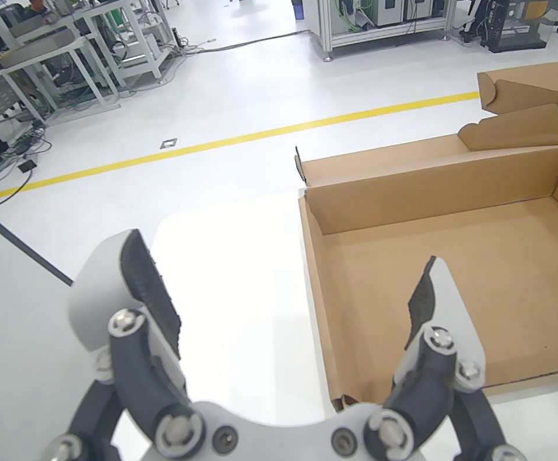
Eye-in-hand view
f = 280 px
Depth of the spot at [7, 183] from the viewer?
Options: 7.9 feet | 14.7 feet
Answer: 7.9 feet
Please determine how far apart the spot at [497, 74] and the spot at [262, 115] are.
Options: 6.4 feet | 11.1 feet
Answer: 6.4 feet
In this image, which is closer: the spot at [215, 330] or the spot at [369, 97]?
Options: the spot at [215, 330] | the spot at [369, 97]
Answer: the spot at [215, 330]
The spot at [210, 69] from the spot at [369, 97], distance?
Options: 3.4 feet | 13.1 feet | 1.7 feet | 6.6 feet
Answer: 6.6 feet
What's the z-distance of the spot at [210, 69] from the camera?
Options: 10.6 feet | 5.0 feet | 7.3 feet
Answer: 10.6 feet
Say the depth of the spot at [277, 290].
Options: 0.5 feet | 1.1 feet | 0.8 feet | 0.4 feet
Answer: 1.1 feet
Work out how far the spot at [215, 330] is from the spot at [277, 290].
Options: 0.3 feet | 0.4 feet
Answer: 0.3 feet
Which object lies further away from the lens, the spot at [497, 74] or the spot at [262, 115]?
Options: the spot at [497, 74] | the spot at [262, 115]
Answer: the spot at [262, 115]
